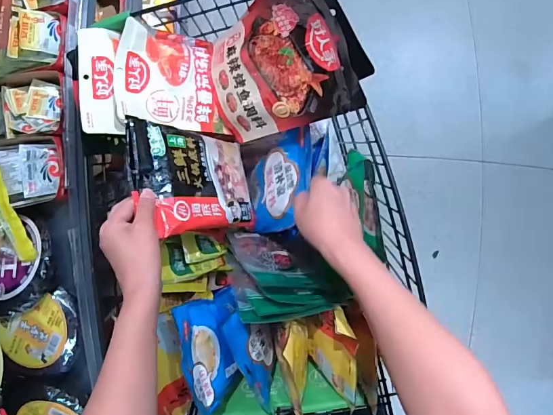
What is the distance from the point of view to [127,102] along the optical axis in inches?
22.06

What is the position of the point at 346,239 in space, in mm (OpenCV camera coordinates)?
(76, 33, 443)

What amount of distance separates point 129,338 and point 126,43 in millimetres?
428

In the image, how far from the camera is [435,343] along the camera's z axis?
1.097 ft

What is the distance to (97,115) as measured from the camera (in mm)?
534

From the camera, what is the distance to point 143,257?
0.446 m

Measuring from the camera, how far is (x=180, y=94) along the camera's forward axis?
24.53 inches

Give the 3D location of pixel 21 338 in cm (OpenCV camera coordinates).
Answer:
(-48.4, 23.3, 65.3)

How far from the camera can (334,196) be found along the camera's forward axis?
0.496 m

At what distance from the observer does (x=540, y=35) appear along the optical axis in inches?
49.45

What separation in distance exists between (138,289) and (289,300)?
0.212m

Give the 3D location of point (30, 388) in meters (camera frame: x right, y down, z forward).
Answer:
(-0.487, 0.343, 0.660)

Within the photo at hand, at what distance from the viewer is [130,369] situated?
377 mm

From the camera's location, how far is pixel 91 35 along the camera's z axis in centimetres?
54.4
